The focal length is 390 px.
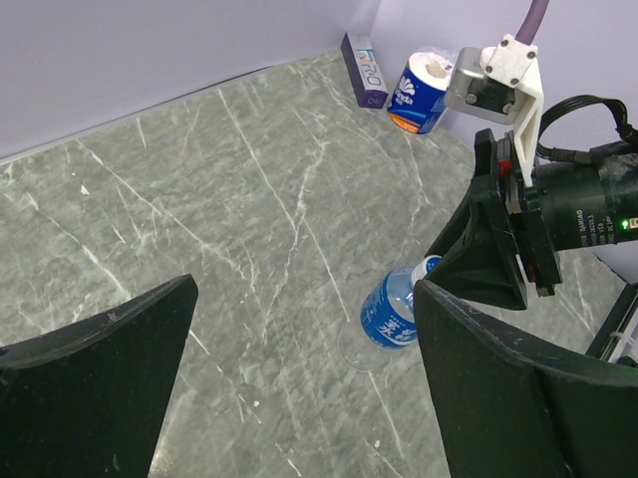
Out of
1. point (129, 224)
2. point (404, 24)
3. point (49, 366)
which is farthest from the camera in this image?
point (404, 24)

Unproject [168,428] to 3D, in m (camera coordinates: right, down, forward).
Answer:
(-0.153, 0.192, 0.397)

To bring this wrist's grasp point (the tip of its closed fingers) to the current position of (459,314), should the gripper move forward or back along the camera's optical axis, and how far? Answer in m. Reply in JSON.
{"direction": "back", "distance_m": 0.044}

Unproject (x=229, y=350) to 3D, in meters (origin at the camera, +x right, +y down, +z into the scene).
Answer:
(-0.102, 0.126, 0.451)

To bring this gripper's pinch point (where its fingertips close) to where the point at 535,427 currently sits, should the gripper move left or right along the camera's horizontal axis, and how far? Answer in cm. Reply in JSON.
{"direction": "right", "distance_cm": 4.3}

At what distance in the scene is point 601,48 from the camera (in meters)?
0.562

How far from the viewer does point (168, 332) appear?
126 millimetres

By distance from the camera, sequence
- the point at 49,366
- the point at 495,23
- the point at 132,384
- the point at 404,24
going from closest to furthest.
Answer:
1. the point at 49,366
2. the point at 132,384
3. the point at 495,23
4. the point at 404,24

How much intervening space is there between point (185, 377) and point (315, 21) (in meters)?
0.656

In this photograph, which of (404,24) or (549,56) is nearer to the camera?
(549,56)

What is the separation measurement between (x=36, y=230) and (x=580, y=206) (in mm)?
557

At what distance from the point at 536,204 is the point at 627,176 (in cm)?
5.3

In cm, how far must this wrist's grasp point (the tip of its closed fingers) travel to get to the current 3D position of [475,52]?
16.1

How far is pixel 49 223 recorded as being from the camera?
481mm

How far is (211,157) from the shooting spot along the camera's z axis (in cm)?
59.3

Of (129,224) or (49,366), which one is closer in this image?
(49,366)

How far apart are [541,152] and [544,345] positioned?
187mm

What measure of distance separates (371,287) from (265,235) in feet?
0.533

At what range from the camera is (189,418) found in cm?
40.6

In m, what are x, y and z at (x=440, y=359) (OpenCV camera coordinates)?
(0.036, 0.035, 0.114)

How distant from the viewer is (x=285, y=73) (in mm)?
740

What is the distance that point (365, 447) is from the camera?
16.90 inches

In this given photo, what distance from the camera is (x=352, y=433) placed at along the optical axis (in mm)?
434

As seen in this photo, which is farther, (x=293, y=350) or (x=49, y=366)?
(x=293, y=350)

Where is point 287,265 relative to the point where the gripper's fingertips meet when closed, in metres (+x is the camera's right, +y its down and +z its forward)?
(-0.035, 0.015, 0.377)

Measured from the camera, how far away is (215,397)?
1.383 ft

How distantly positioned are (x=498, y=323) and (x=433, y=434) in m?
0.419
